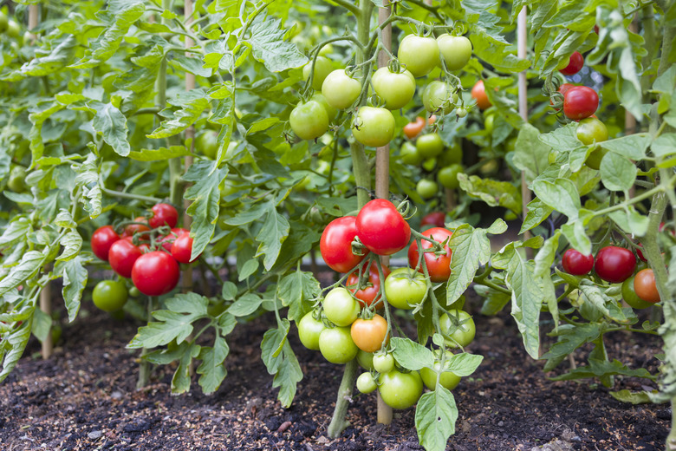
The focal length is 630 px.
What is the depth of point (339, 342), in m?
0.74
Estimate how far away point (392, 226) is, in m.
0.71
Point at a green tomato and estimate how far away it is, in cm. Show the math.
Pixel: (393, 87)
Edge pixels: (373, 75), (412, 98)
Size in pixels = √((412 - 373)² + (98 - 75)²) = 45 px
Physical size ≈ 5.1 cm
Depth = focal length · physical size / size in pixels = 630 · 5.1 / 45 = 71.4 cm
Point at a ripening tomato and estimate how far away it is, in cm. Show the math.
Pixel: (382, 227)
Edge pixels: (365, 205), (399, 250)
Size in pixels = √((399 - 365)² + (250 - 205)²) = 56 px
Physical size ≈ 6.5 cm
Depth = focal length · physical size / size in pixels = 630 · 6.5 / 56 = 73.1 cm
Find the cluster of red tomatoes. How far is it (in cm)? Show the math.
Pixel: (366, 297)
Edge pixels: (369, 202), (395, 407)
Size in pixels = √((395 - 369)² + (407 - 202)²) = 207 px
Physical size ≈ 24.2 cm
Depth = focal length · physical size / size in pixels = 630 · 24.2 / 207 = 73.7 cm
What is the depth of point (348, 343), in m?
0.75
